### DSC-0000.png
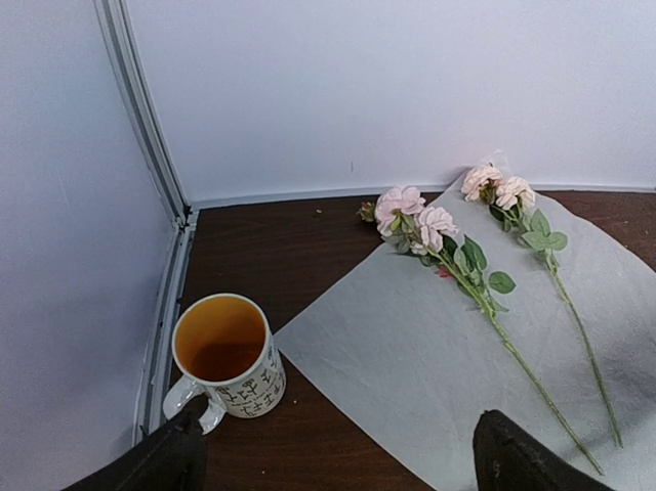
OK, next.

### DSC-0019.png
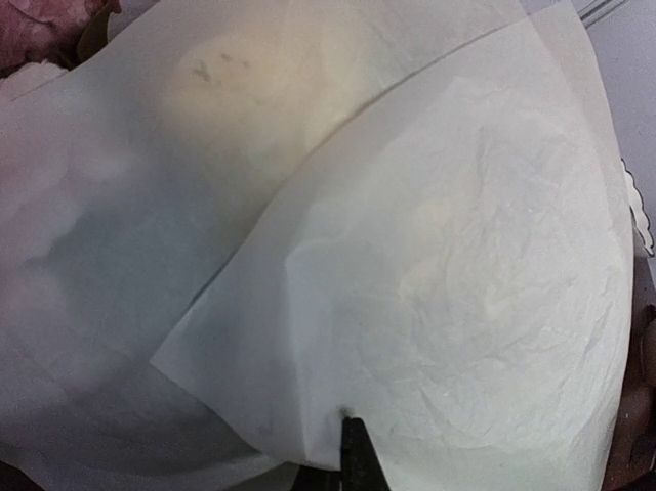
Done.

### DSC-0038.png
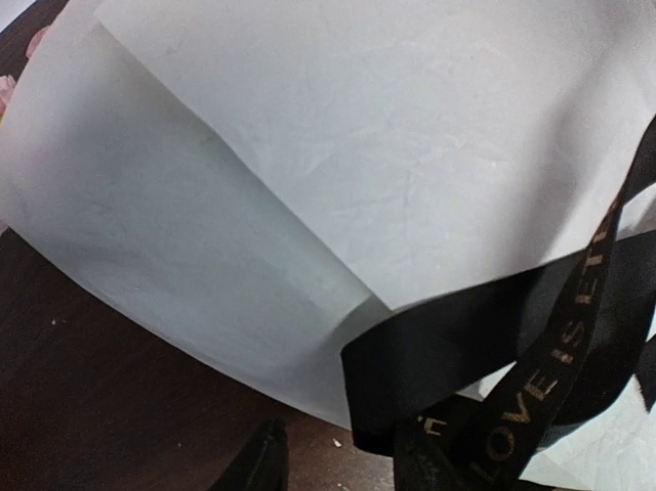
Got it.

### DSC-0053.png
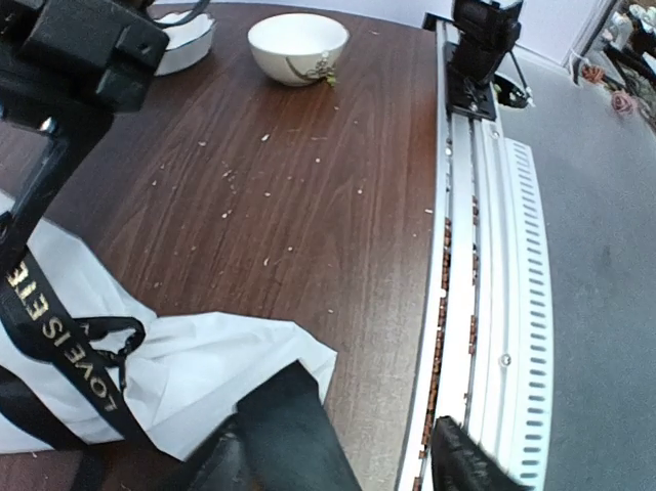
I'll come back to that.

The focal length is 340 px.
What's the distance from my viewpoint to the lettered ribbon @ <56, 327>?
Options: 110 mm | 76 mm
110 mm
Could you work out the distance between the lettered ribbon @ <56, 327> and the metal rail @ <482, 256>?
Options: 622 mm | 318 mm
318 mm
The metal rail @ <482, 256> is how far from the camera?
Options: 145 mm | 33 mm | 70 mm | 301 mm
301 mm
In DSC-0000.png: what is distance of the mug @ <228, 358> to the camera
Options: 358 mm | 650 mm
358 mm
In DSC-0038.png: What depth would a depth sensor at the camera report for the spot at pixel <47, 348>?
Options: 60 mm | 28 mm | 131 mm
131 mm
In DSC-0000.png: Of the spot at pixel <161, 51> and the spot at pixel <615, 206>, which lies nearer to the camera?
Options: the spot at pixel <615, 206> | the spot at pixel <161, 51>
the spot at pixel <161, 51>
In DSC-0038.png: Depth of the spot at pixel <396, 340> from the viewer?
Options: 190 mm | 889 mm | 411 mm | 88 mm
88 mm
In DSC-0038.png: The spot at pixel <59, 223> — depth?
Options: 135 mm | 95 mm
95 mm
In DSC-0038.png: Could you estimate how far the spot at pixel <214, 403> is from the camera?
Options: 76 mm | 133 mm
133 mm
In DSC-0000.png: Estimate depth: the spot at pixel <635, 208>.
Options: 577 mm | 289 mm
577 mm
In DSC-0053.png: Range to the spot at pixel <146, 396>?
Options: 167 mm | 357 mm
167 mm
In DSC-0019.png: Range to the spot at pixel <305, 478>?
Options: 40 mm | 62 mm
62 mm
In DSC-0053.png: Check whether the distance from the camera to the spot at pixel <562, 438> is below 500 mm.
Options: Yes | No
Yes
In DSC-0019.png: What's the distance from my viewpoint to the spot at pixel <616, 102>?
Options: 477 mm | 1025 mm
477 mm
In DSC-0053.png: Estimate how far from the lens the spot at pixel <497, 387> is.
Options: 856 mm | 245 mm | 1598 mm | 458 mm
245 mm
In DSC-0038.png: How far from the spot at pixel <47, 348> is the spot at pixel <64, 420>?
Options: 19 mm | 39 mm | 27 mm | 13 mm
39 mm
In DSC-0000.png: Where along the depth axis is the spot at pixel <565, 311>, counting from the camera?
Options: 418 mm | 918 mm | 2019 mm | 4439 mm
418 mm
